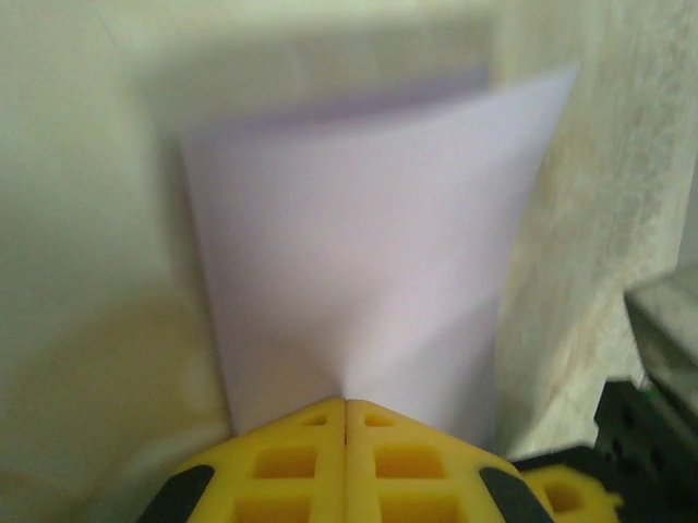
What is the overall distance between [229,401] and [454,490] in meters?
0.039

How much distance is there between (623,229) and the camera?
26.6cm

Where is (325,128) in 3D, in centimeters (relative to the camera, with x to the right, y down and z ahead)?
(-0.3, -2.5, 7.9)

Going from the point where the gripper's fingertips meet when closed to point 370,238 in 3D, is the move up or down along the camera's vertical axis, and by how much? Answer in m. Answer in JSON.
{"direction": "up", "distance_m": 0.040}

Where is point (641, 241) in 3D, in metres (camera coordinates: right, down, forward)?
(0.222, -0.018, 0.315)

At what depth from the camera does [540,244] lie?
168mm

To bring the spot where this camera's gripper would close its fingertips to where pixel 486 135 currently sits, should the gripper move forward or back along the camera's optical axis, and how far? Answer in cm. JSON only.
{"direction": "forward", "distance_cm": 2.8}

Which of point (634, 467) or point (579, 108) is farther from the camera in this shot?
point (579, 108)

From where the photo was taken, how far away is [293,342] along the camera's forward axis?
0.268 ft

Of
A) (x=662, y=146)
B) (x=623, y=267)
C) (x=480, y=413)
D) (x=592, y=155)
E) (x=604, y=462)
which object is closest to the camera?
(x=604, y=462)

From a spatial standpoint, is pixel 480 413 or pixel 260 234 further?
pixel 480 413

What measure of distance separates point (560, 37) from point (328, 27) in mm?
111

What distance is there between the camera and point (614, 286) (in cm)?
27.7

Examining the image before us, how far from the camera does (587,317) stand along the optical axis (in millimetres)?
241

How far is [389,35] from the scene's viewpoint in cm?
8.6

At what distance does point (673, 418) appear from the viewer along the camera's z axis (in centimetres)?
14.3

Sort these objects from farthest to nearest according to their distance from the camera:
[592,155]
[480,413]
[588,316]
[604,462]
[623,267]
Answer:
[623,267] → [588,316] → [592,155] → [480,413] → [604,462]

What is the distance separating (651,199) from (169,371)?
362 mm

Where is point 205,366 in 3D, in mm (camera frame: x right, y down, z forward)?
(-22, 17, 70)

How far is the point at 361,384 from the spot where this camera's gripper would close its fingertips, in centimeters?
1.0

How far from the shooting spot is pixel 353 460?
0.217ft

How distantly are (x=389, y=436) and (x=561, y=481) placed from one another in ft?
0.307

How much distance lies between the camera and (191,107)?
61 mm

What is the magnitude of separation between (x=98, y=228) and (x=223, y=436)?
0.042m

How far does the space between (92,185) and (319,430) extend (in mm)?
53

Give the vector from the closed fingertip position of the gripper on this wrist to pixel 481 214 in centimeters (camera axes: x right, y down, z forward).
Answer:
(4.0, -4.9, 3.3)

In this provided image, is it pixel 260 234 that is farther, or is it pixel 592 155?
pixel 592 155
